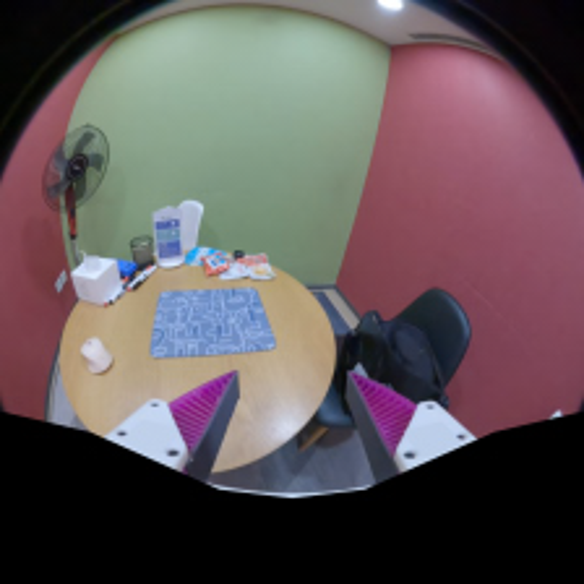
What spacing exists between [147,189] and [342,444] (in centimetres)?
193.5

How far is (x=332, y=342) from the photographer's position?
1.884 ft

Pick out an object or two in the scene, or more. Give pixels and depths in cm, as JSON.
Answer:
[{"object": "patterned mat", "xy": [215, 321], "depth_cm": 55.0}, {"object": "containers", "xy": [173, 235], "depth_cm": 67.8}, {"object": "round table", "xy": [118, 392], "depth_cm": 31.9}]

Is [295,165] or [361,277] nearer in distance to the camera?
[295,165]

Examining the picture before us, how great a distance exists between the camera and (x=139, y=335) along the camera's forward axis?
0.458m

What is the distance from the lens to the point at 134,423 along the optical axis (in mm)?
69

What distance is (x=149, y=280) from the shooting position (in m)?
0.641

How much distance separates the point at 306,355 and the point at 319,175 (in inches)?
55.48

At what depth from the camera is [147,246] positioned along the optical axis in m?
0.649

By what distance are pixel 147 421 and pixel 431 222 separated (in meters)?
1.493

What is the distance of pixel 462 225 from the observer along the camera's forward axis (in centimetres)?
95.3

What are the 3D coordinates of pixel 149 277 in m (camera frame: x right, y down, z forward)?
(-0.474, -0.045, 0.652)

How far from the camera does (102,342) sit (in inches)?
15.68

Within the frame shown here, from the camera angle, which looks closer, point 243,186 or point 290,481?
point 290,481

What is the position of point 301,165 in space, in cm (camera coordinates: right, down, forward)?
(6.1, -87.7, 142.2)

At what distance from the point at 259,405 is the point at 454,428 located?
38.7 centimetres

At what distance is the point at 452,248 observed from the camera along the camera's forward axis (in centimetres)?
104.3
